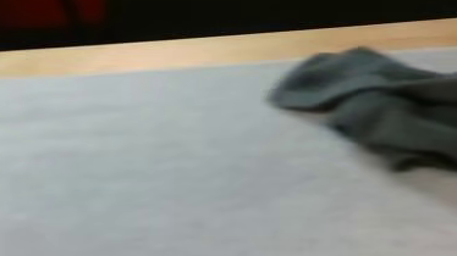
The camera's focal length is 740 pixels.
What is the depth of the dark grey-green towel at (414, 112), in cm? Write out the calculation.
Actual span ≈ 8.7 cm
Endpoints: (404, 168), (423, 70)
Span in the image = √((423 − 404)² + (168 − 70)²) = 100 px
Depth = focal length × actual span / span in the image = 740 × 8.7 / 100 = 64.4 cm
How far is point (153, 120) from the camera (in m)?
0.750
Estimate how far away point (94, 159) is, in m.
0.730
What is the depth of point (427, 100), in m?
0.613
